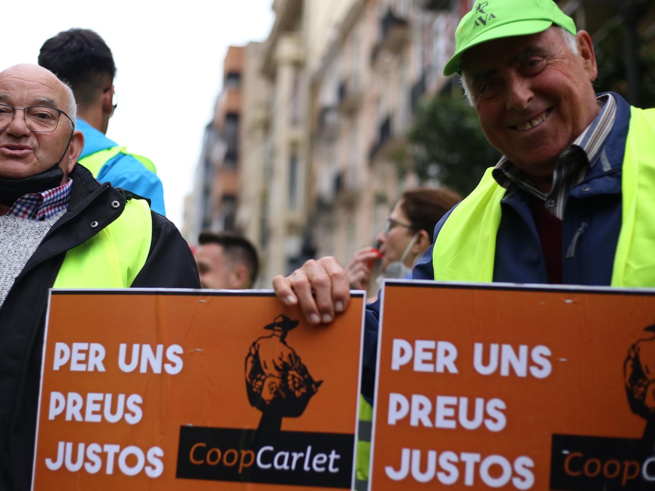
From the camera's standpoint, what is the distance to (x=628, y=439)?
7.50ft

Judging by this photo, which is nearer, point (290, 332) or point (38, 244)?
point (290, 332)

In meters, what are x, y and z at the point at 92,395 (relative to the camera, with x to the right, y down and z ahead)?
(-0.60, 0.38, 2.63)

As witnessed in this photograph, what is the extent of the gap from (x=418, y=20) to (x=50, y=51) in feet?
75.5

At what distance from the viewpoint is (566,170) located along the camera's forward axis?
9.27 ft

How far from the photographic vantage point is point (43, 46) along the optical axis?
177 inches

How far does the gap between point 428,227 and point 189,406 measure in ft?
10.4

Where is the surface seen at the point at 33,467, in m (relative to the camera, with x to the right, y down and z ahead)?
(-0.75, 0.57, 2.63)

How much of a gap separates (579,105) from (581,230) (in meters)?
0.44

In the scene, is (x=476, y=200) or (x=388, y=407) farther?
(x=476, y=200)

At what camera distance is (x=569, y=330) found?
238 centimetres

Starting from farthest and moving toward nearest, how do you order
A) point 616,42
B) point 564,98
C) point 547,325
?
point 616,42 > point 564,98 > point 547,325

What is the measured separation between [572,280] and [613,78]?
10839 millimetres

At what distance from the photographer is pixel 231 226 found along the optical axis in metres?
60.3

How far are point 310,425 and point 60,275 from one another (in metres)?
0.95

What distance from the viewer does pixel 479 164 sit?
15.9 m

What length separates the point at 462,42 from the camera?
293 centimetres

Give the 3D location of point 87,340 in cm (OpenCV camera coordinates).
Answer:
(-62, 25, 267)

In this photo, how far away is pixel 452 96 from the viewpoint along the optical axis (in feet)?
59.7

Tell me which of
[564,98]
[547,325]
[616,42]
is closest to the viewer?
[547,325]

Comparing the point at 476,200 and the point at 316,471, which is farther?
the point at 476,200

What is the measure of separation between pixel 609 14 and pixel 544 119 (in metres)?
14.8

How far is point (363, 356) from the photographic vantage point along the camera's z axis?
9.37 feet
